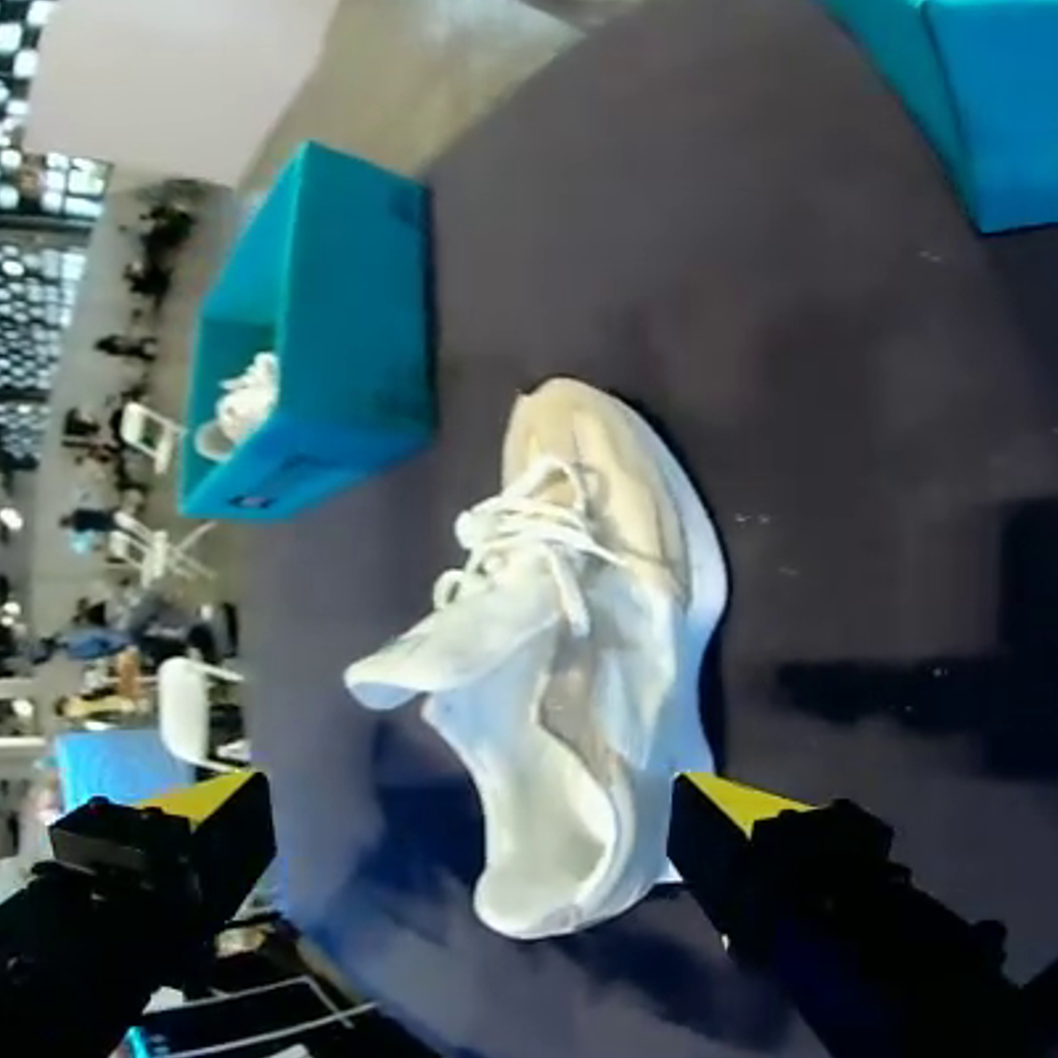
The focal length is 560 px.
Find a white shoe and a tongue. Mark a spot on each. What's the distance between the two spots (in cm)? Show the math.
White shoe: pixel (244, 408), depth ≈ 52.3 cm
Tongue: pixel (509, 612), depth ≈ 21.0 cm
Offset across the image ≈ 31.2 cm
Depth offset = 52.3 − 21.0 = 31.3 cm
Total distance = √(offset across the image² + depth offset²) = √(31.2² + 31.3²) = 44.2 cm
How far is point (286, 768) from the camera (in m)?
0.724
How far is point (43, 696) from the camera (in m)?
5.008
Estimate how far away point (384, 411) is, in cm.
42.2
